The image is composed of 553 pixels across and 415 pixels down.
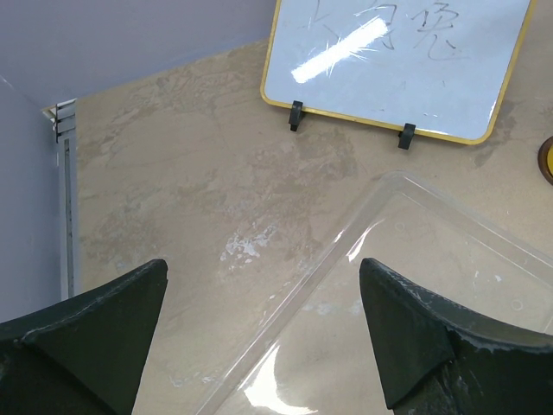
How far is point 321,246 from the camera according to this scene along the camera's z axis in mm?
405

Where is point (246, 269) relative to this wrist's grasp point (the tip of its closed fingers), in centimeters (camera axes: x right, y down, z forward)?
(-3.3, 4.6, 25.8)

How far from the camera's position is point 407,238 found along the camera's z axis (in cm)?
39.5

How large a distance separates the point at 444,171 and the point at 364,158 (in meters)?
0.10

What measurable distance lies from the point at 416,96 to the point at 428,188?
116 mm

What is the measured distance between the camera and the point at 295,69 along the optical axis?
0.45 meters

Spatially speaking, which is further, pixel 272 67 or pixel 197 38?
pixel 197 38

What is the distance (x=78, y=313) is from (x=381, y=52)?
440 millimetres

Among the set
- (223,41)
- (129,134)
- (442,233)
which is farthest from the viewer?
(223,41)

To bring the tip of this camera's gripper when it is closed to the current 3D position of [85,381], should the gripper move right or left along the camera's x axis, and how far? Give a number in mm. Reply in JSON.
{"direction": "left", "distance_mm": 42}

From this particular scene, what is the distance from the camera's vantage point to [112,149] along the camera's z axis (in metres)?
0.51

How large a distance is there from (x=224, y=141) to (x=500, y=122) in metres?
0.38

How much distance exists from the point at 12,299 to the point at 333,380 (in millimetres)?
379

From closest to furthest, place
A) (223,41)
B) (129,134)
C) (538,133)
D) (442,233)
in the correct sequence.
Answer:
(442,233) → (538,133) → (129,134) → (223,41)

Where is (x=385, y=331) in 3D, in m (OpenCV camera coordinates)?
(0.035, 0.041, 0.113)

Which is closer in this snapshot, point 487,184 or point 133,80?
point 487,184

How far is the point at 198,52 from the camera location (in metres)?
0.56

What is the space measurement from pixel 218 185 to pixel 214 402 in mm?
260

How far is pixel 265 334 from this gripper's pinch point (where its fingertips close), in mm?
251

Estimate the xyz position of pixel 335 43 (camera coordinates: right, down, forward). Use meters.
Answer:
(0.071, -0.215, 0.432)

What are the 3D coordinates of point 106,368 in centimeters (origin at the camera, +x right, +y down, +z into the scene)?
(-5.0, 4.5, 9.6)

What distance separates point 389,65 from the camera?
1.374 ft

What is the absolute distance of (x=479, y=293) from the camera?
14.21 inches

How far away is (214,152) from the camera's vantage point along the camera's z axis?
480 millimetres

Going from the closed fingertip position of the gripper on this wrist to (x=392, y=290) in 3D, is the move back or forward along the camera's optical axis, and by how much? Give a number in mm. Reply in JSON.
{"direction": "back", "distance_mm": 41}

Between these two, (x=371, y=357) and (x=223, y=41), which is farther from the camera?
(x=223, y=41)

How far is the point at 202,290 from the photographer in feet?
1.32
